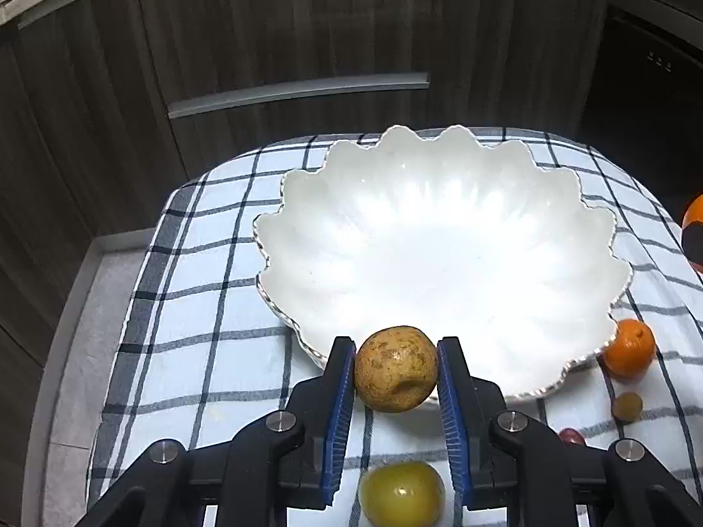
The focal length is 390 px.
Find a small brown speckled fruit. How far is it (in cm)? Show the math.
Location: (394, 368)
Endpoints: (395, 326), (395, 412)
Size in the image = 412 - 326 = 86 px
Actual size ≈ 2.5 cm
Depth = focal length · actual size / size in the image = 390 · 2.5 / 86 = 11.3 cm
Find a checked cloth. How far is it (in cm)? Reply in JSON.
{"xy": [207, 360], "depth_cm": 26.6}
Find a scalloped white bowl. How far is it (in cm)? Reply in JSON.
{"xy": [448, 233], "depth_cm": 36.3}
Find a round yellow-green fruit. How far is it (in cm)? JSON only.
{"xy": [401, 498], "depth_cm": 17.0}
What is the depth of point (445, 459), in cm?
22.4
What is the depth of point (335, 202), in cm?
35.1
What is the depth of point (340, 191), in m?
0.35
